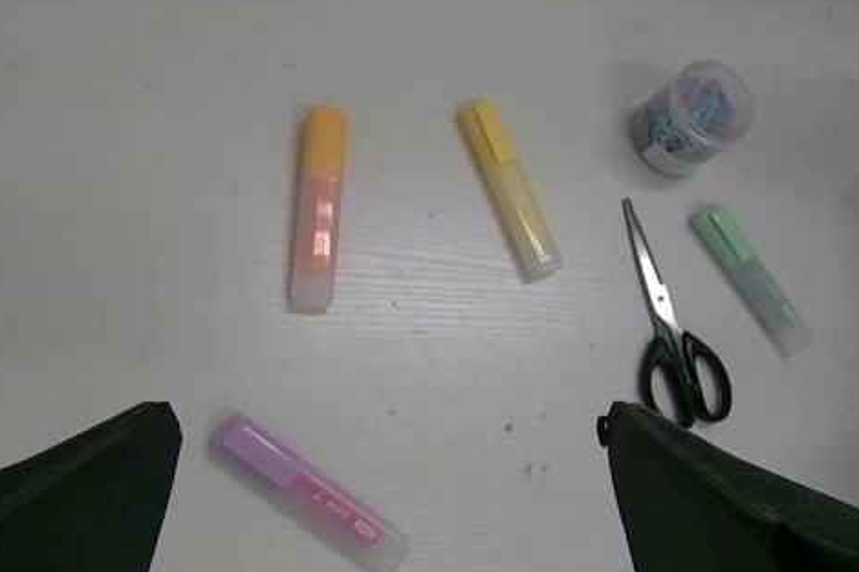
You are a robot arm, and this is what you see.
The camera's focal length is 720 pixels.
| TCP approach offset of the orange highlighter near (326, 131) | 27 centimetres. |
| fingertips to the purple highlighter near (363, 534) | 24 centimetres. |
| the orange highlighter near (326, 131) left/right of gripper | Left. |
| fingertip plane to the green highlighter near (717, 226) | 28 centimetres. |
| the yellow highlighter near (480, 118) forward offset from the gripper tips along the tool axis | 30 centimetres. |
| the black-handled scissors horizontal side vs hand | Right. |
